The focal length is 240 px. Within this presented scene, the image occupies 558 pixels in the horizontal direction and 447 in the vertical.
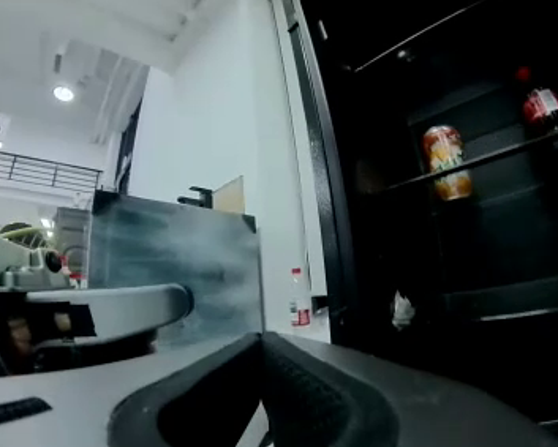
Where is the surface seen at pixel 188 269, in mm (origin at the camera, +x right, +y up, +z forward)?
(-247, -128, 627)

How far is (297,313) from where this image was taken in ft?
2.54

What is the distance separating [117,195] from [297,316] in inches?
25.58

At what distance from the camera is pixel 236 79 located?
3.672ft

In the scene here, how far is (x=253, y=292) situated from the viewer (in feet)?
2.55

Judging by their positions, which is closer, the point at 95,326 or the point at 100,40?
the point at 95,326

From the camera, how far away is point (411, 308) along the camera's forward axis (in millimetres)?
246

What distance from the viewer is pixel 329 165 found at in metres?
0.24

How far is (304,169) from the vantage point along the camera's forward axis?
3.383 ft

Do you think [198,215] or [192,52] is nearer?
[198,215]

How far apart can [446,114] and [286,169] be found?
0.71 metres

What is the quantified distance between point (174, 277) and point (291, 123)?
885 millimetres

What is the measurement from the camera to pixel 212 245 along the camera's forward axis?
69.8 cm

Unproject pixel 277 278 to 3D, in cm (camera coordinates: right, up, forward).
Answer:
(-0.5, -20.2, 86.1)

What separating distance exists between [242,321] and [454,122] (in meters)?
0.74

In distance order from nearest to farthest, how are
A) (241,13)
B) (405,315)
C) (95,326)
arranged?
(95,326) < (405,315) < (241,13)

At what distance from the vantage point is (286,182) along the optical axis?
1007mm

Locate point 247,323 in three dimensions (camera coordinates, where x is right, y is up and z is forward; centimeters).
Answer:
(-9.8, -32.0, 73.3)

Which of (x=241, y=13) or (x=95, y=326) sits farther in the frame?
(x=241, y=13)

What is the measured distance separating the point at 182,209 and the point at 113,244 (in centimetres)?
21.6

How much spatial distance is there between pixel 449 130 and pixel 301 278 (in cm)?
63.6

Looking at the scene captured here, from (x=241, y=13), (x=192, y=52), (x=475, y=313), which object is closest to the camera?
(x=475, y=313)

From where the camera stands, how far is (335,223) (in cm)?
23.0
